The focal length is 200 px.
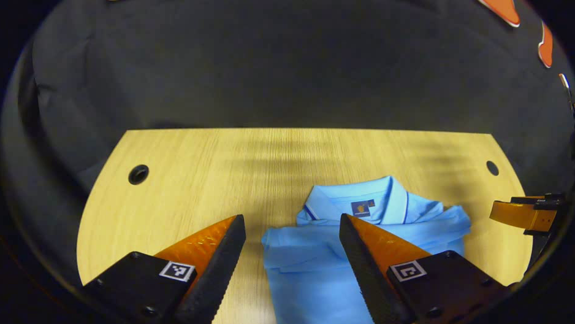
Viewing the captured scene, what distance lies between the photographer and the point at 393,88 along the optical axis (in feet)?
0.94

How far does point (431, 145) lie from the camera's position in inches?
15.62

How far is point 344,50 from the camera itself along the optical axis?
0.23 metres

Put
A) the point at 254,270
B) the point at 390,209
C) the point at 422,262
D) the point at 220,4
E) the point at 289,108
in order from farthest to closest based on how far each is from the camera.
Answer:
the point at 289,108 > the point at 390,209 > the point at 254,270 > the point at 220,4 > the point at 422,262

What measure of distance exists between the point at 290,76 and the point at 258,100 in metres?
0.08

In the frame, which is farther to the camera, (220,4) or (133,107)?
(133,107)

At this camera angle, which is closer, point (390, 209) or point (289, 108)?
point (390, 209)

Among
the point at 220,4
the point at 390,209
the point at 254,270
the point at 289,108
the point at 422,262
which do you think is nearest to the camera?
the point at 422,262

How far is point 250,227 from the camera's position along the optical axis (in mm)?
291

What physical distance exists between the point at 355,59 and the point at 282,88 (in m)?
0.13

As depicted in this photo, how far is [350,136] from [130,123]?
0.55 metres

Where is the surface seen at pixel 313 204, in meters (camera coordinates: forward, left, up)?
(0.307, -0.041, -0.078)

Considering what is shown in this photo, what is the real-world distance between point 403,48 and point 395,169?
0.862 feet

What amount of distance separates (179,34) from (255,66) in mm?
137

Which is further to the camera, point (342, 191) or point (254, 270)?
point (342, 191)

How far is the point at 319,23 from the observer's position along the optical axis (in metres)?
0.19

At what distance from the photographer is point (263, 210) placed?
0.31 meters

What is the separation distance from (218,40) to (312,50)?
13.7 cm

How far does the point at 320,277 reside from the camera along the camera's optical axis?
0.755 ft

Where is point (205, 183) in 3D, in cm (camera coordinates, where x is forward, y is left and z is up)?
(34.0, 15.1, -4.8)

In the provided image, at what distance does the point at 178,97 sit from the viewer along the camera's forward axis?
31.3cm

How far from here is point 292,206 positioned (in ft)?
1.04

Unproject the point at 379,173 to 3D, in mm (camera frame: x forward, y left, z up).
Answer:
(357, -180, -28)
